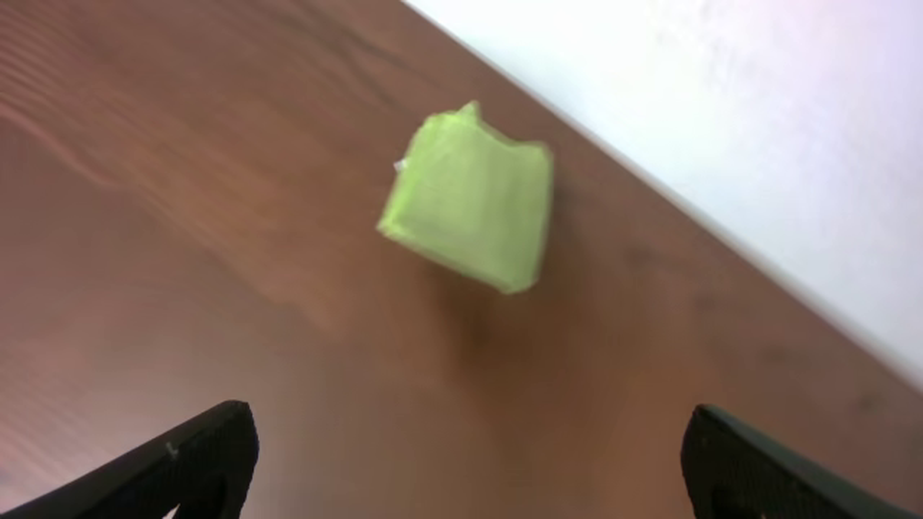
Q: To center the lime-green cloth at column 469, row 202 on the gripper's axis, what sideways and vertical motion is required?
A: 4 millimeters to the right, then 59 millimeters down.
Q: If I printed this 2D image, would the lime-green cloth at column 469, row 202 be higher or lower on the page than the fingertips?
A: Higher.
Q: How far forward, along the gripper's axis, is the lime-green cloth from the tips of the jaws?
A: Approximately 307 millimeters.
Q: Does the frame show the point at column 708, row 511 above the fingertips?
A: No.
